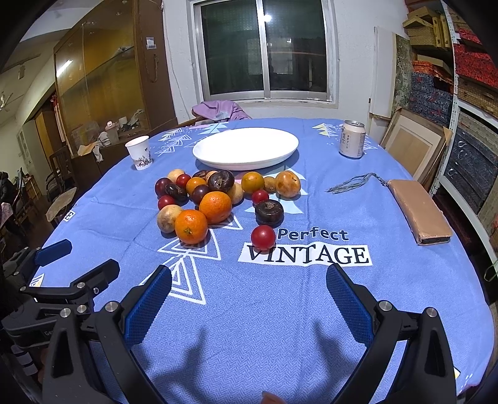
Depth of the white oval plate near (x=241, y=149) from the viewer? 47.7 centimeters.
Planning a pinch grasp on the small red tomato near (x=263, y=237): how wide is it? 2.9 centimeters.
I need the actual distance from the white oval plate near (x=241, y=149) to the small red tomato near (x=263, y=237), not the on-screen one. 32.0 centimeters.
